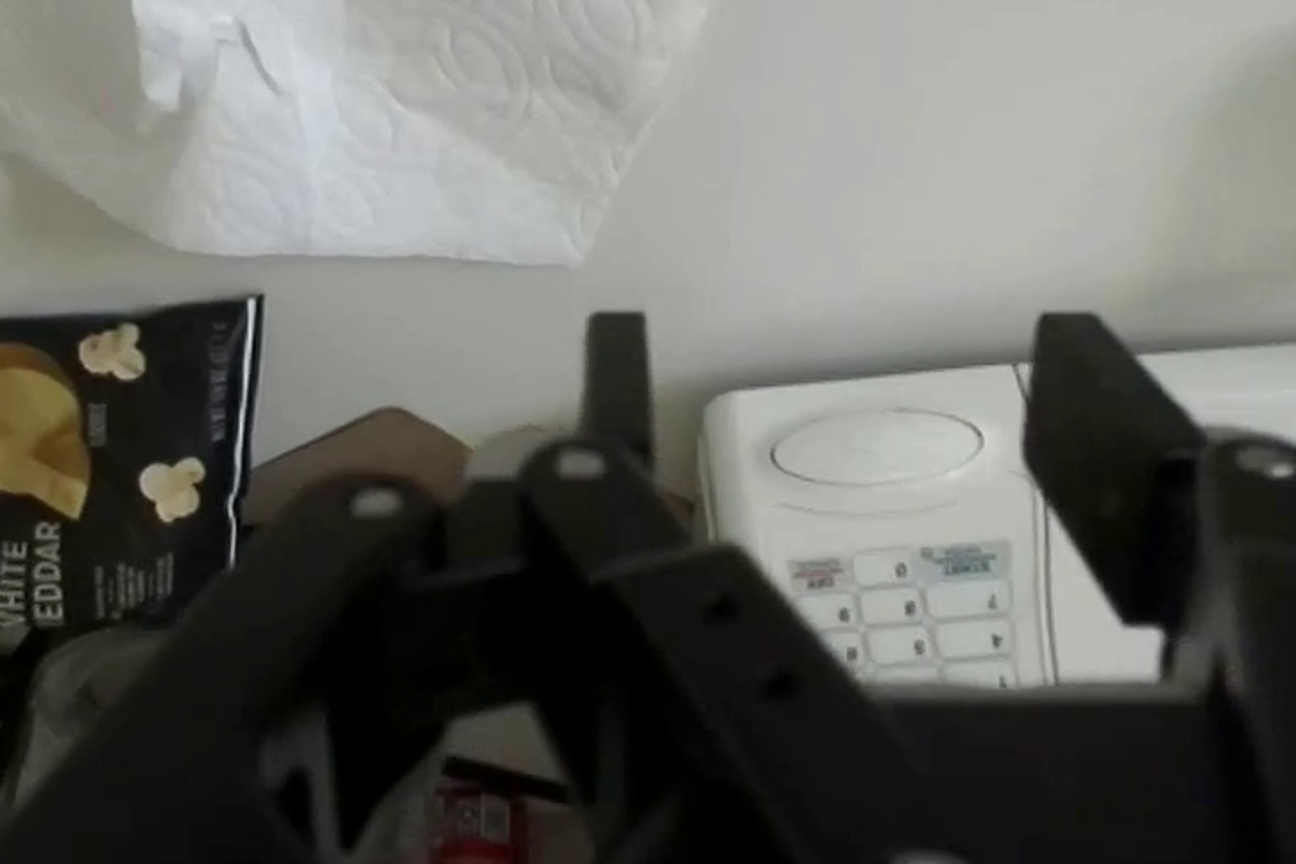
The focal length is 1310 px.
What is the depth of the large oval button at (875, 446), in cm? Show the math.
Physical size ≈ 6.6 cm
Edges: (770, 453), (982, 440)
Apparent size = √((982 - 770)² + (453 - 440)²) = 212 px
Depth = focal length × physical size / apparent size = 1310 × 6.6 / 212 = 40.8 cm
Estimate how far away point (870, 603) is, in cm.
37.6
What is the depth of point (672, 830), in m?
0.08
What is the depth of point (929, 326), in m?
0.43
